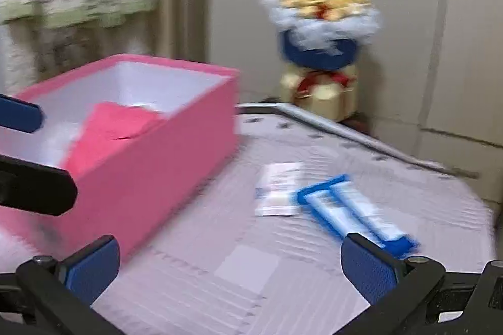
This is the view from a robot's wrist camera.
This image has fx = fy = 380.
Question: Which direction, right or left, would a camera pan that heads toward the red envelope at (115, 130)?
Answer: left

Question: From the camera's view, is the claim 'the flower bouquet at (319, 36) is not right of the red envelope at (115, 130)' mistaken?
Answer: yes

